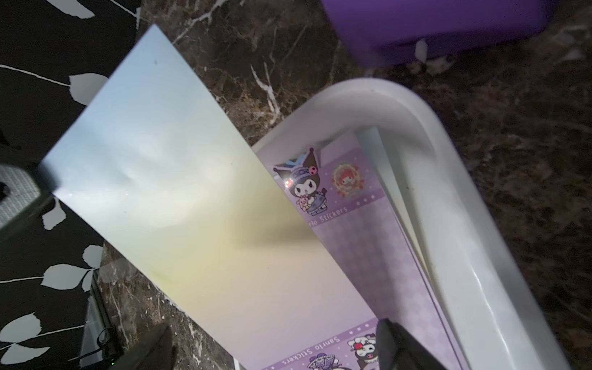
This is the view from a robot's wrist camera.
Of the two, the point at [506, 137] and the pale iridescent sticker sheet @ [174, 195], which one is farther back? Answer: the point at [506, 137]
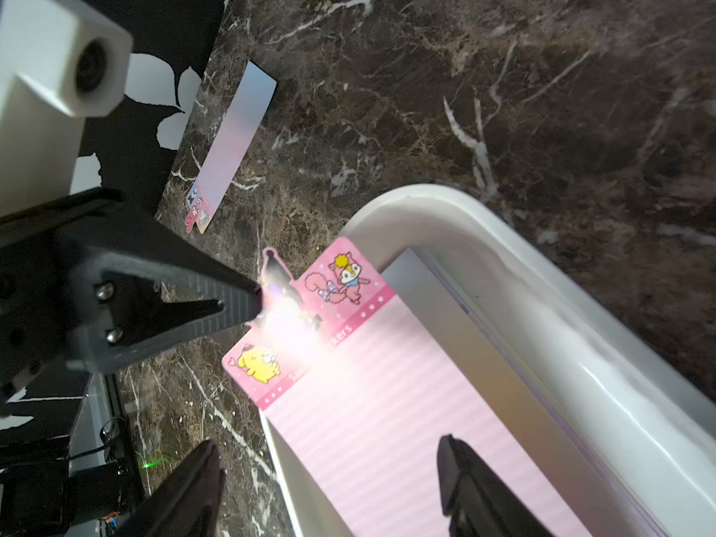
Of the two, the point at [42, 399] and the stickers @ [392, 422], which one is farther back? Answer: the point at [42, 399]
